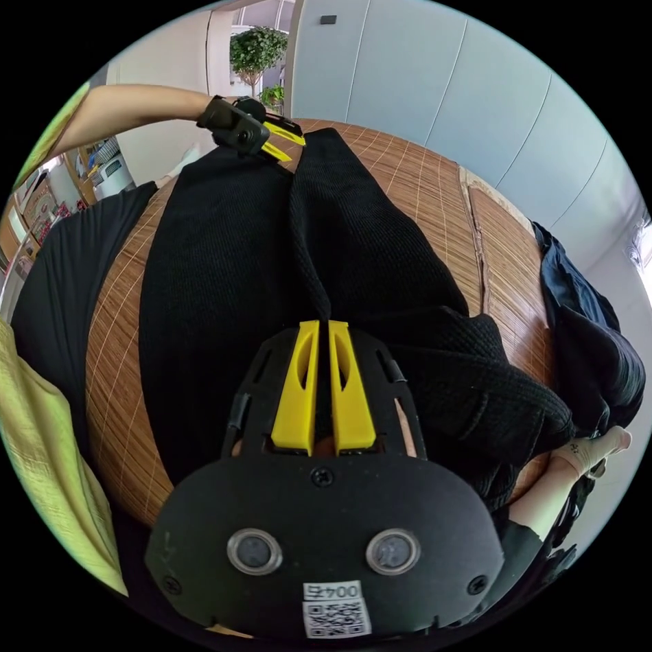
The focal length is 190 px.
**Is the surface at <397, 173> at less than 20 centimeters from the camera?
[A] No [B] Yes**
[A]

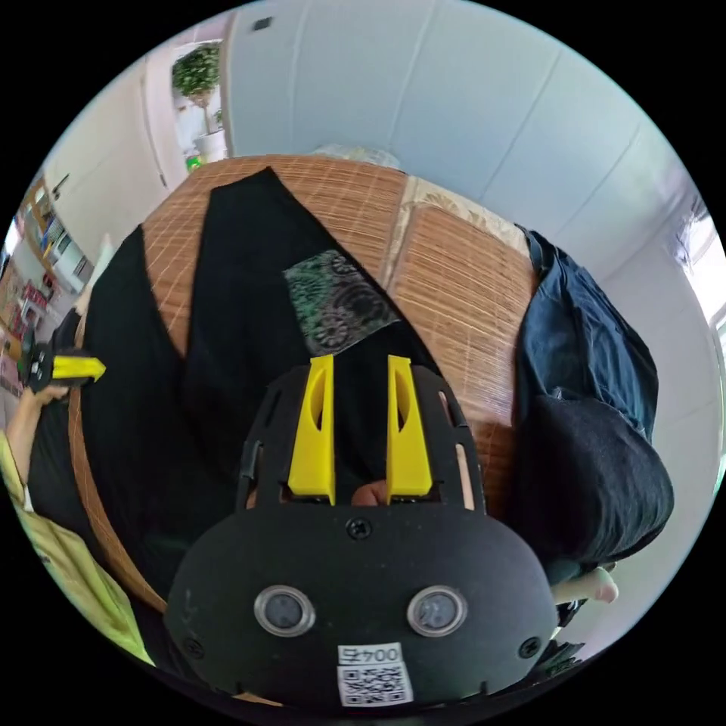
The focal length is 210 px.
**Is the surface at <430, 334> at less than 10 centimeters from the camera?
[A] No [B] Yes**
[A]

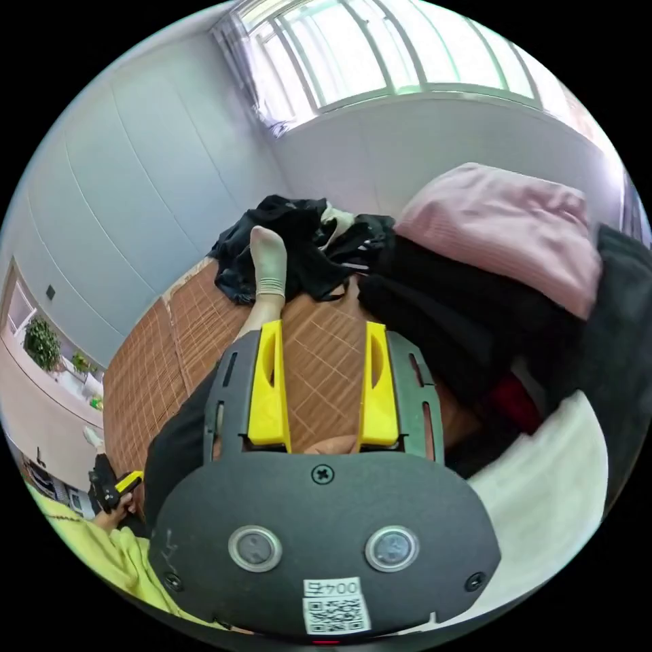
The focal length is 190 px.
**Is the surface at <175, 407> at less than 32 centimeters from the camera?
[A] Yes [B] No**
[B]

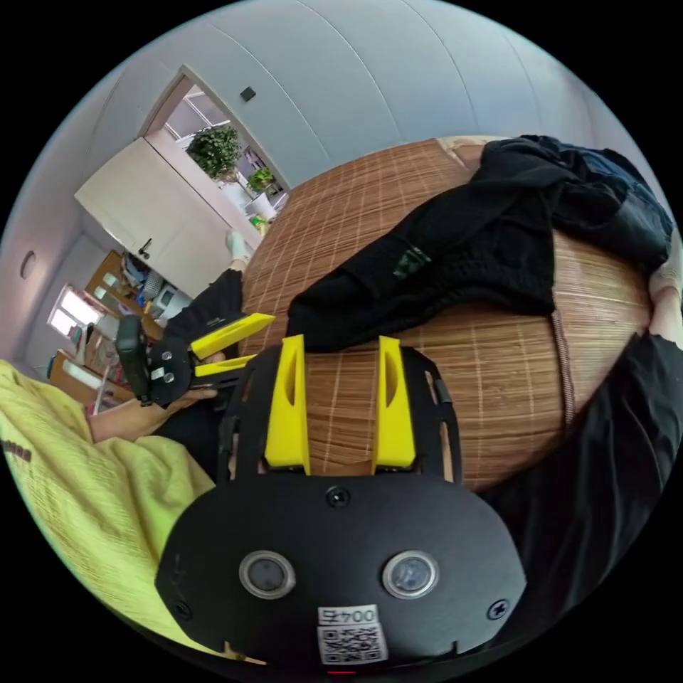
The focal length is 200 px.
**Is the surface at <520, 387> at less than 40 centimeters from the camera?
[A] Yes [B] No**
[A]

